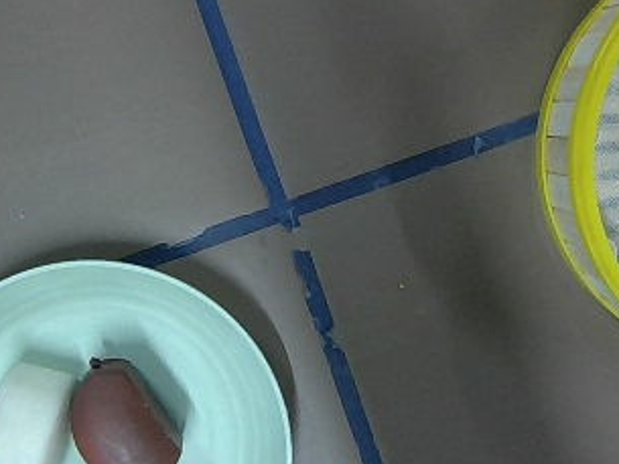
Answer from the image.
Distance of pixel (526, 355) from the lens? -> 50.9 centimetres
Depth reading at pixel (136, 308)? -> 49.0 centimetres
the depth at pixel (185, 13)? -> 48.0 centimetres
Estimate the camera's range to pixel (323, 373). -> 50.6 centimetres
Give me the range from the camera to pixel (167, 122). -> 48.6 centimetres
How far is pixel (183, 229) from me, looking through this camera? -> 49.3 centimetres
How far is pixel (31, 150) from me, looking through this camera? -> 48.5 centimetres
